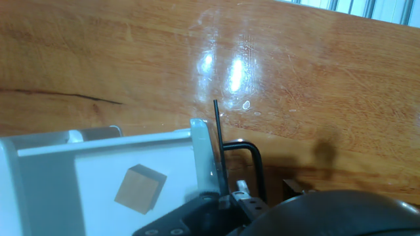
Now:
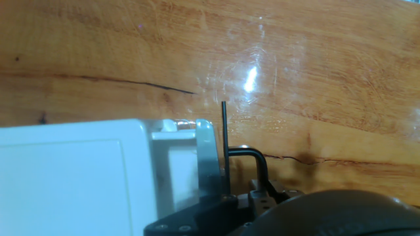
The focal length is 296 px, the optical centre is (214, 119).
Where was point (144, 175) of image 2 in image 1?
[1, 199]
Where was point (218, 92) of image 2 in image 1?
[145, 102]
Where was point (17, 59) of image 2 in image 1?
out of view
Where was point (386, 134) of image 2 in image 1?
[304, 139]
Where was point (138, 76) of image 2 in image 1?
[69, 88]
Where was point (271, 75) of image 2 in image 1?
[194, 84]
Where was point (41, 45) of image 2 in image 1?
out of view
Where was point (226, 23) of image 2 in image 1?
[150, 35]
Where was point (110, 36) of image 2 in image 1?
[41, 50]
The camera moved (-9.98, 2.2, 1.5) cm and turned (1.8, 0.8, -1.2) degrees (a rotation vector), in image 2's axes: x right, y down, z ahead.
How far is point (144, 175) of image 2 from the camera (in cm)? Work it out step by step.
Match in image 1: (1, 199)
Lens distortion: small
With the camera's turn undone = (1, 199) rotated by (-1.8, -0.8, 1.2) degrees = (-9, 205)
Shift in x = -9 − 144 = -153 px
Pixels from centre = -9 − 214 = -223 px
Depth = (focal length × move right − pixels from centre × move ahead) / shift = (296 × (-9.98) − (-223) × 1.5) / (-153) = (-2954.08 − (-334.5)) / (-153) = -2619.58 / (-153) = 17.1 cm
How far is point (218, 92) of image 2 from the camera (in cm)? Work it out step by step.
Match in image 1: (145, 102)
Lens distortion: small
With the camera's turn undone = (145, 102) rotated by (-1.8, -0.8, 1.2) degrees = (141, 110)
Shift in x = 141 − 218 = -77 px
Pixels from centre = 141 − 214 = -73 px
Depth = (focal length × move right − pixels from centre × move ahead) / shift = (296 × (-9.98) − (-73) × 1.5) / (-77) = (-2954.08 − (-109.5)) / (-77) = -2844.58 / (-77) = 36.9 cm
